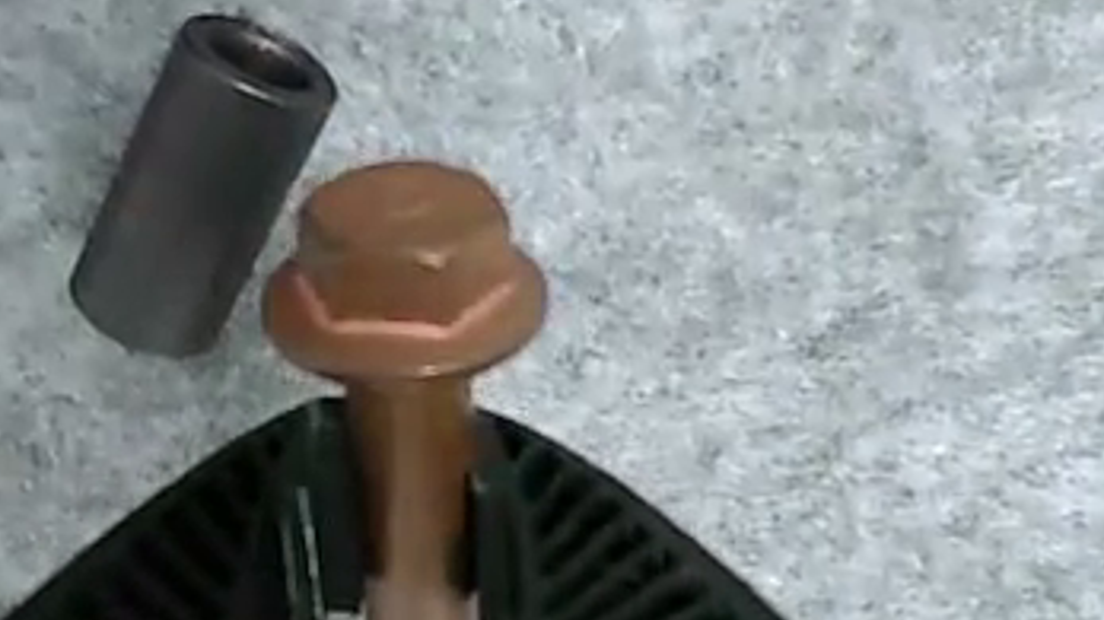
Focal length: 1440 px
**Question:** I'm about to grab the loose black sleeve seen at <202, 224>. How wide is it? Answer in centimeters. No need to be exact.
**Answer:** Roughly 2 centimeters.

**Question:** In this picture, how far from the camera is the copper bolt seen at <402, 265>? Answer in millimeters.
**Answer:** 109 millimeters or so.

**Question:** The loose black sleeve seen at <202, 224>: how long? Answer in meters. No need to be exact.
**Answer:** Somewhere around 0.04 meters.

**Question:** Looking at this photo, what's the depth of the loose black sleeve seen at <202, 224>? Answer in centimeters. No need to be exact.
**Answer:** Around 16 centimeters.

